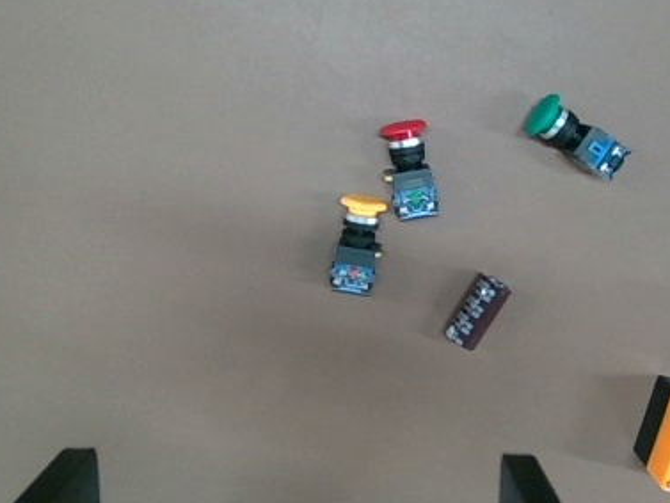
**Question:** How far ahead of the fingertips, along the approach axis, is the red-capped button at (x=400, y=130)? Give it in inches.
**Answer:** 15.8in

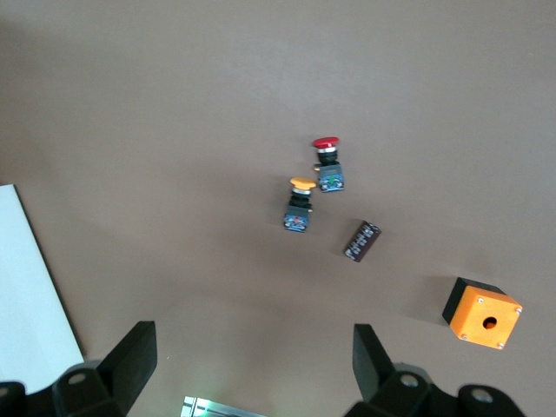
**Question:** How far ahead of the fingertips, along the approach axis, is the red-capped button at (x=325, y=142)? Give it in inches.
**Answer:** 13.3in

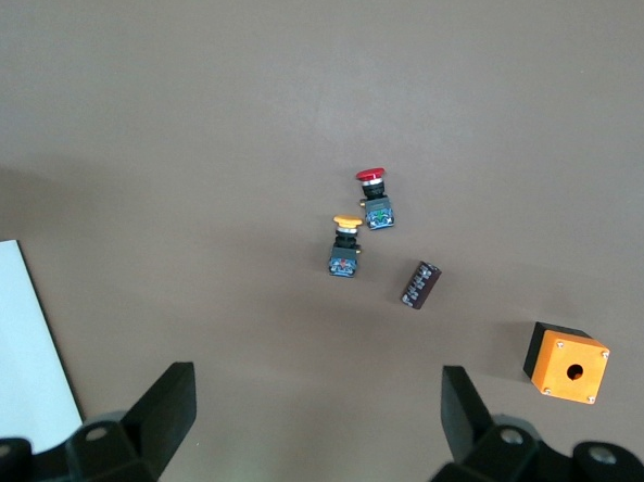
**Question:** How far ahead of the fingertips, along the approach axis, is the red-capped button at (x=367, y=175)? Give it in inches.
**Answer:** 15.6in

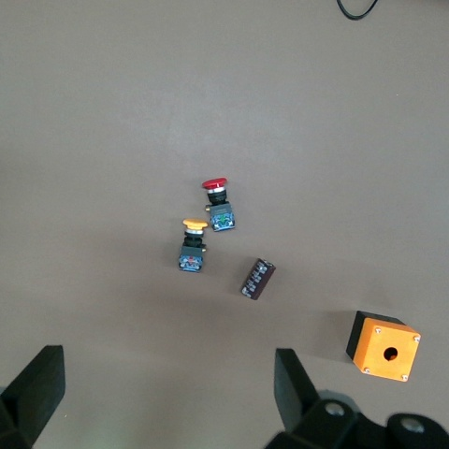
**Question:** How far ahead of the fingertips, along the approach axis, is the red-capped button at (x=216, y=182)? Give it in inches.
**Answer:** 15.6in

